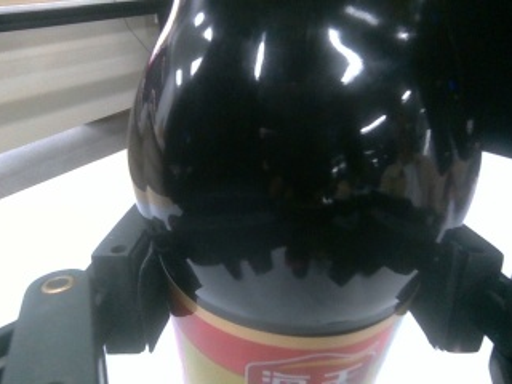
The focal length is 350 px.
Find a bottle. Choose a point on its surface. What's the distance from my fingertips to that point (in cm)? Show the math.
Where the fingertips would meet: at (276, 215), depth: about 11.4 cm
Bottle: at (304, 148), depth: about 5.2 cm
Ahead = object depth - fingertip depth = 5.2 - 11.4 = -6.2 cm
Right of the fingertips: about -0.1 cm
Down from the fingertips: about -1.4 cm
Total distance = sqrt(ahead^2 + right^2 + down^2) = sqrt((-6.2)^2 + (-0.1)^2 + (-1.4)^2) = 6.4 cm
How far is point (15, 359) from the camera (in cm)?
5.0
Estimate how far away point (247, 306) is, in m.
0.067
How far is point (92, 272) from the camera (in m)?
0.071
